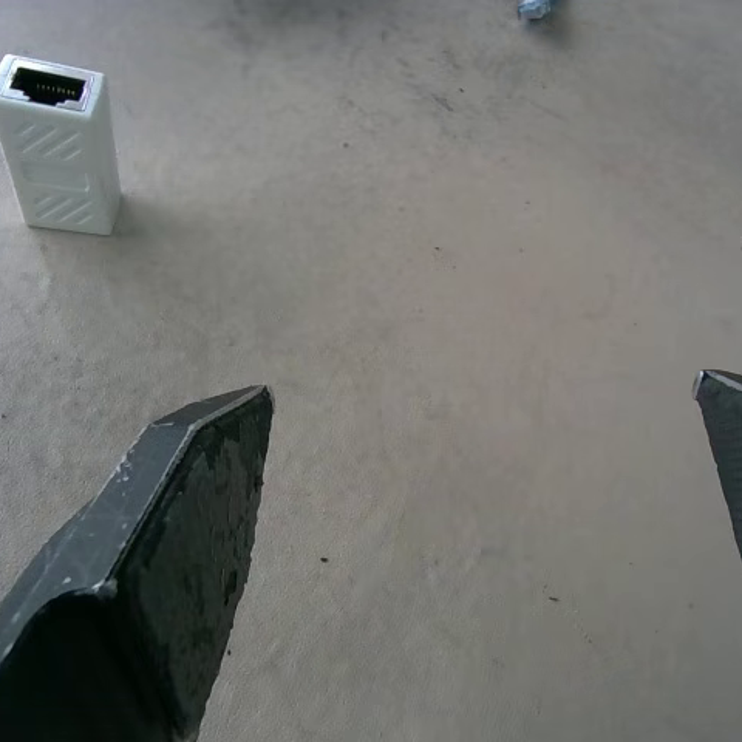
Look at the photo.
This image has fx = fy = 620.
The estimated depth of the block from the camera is 14 cm.
